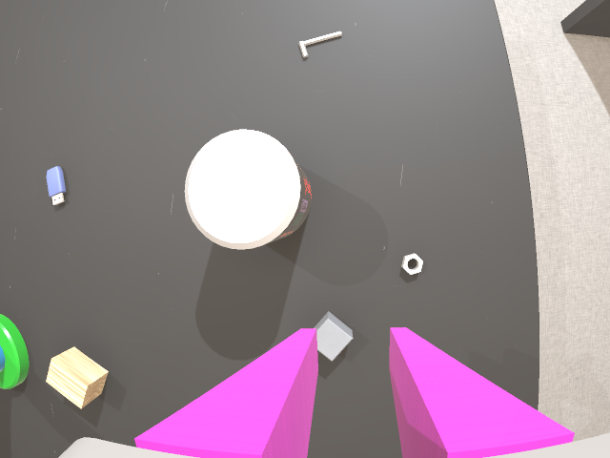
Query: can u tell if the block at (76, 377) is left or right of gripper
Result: left
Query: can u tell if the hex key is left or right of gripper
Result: left
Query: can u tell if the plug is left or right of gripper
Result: left
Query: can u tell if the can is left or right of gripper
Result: left
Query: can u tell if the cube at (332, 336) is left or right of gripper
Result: left
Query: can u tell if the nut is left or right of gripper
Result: right
